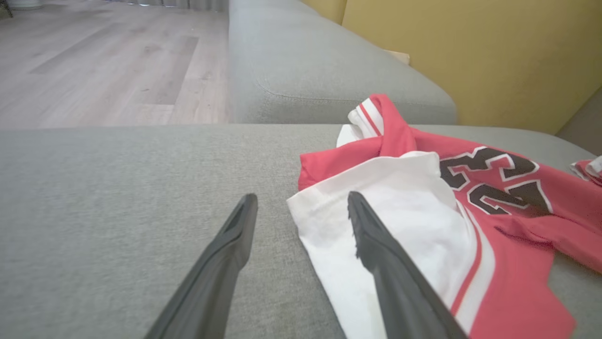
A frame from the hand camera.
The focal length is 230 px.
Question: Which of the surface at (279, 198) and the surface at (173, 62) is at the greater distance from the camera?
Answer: The surface at (173, 62), it's more distant.

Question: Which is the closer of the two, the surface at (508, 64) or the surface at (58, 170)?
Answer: The surface at (58, 170) is in front.

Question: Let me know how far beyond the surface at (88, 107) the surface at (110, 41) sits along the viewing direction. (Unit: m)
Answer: The surface at (110, 41) is farther by 0.606 m.

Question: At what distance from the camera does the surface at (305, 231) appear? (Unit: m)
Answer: It's roughly 0.148 m from the lens.

